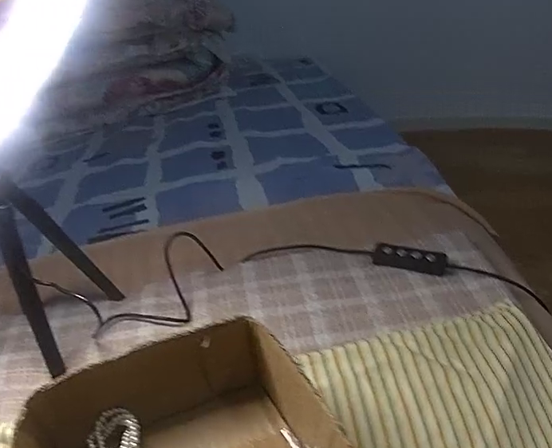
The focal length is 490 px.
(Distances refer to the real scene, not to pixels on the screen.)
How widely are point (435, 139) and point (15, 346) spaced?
155.1cm

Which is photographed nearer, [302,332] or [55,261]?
[302,332]

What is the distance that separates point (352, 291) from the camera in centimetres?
42.5

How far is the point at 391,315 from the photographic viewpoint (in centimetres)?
39.2

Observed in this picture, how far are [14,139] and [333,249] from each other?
904 mm

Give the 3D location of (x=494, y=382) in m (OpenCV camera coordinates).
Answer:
(0.156, 0.101, 0.308)

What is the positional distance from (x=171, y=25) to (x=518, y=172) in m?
1.085

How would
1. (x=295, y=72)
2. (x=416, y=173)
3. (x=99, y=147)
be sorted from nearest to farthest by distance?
1. (x=416, y=173)
2. (x=99, y=147)
3. (x=295, y=72)

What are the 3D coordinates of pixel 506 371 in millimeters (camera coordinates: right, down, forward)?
(168, 96, 315)

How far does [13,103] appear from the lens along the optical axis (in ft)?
1.036

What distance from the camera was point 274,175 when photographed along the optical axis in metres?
0.699

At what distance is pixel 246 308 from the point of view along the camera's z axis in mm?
419

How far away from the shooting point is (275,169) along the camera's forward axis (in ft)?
2.372

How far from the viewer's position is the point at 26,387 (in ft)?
1.196

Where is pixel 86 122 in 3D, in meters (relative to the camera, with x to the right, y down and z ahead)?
(-0.427, -0.256, 1.077)

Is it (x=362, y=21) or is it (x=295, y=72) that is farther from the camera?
(x=362, y=21)

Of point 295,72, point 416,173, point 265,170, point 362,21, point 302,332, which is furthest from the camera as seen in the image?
point 362,21

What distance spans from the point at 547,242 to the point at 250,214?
86.3 centimetres

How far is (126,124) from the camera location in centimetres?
106.5

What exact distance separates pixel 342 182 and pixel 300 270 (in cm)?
22.7

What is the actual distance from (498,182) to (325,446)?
1.313 metres

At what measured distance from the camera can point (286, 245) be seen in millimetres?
495

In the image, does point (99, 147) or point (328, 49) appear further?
point (328, 49)
